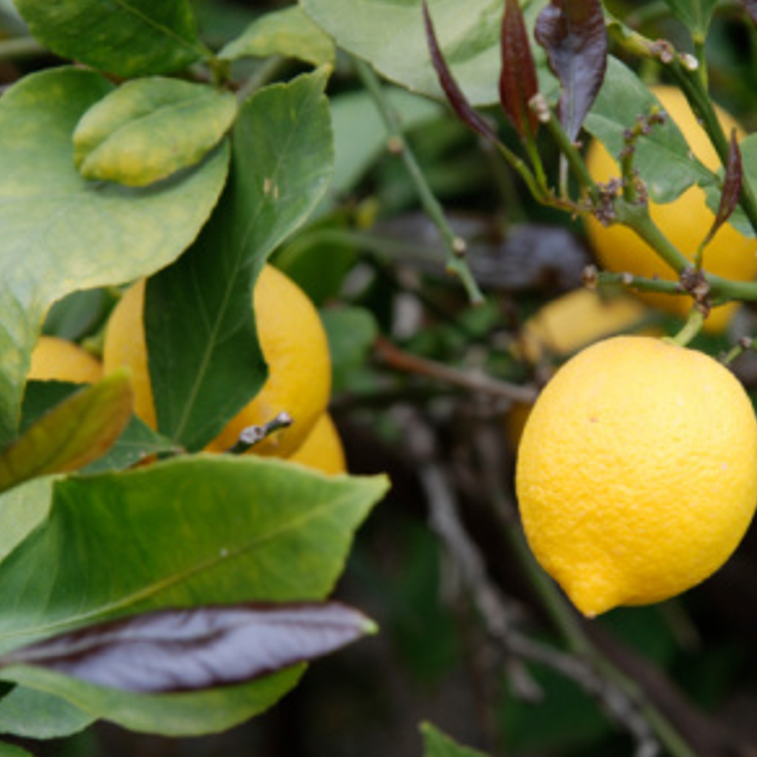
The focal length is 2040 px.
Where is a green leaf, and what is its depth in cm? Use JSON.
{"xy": [162, 550], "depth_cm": 47.9}
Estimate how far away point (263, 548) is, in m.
0.46
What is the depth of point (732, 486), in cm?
51.2
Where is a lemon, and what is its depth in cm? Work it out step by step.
Position in the image: (636, 473)
Endpoints: (587, 615), (680, 348)
Apparent size = sqrt((680 - 587)^2 + (615 - 348)^2) = 283 px
True size: about 7.1 cm
Distance from the camera = focal length * true size / apparent size = 2040 * 7.1 / 283 = 51.2 cm
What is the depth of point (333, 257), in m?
0.75
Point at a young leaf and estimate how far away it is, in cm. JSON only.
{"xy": [195, 646], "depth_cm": 45.2}
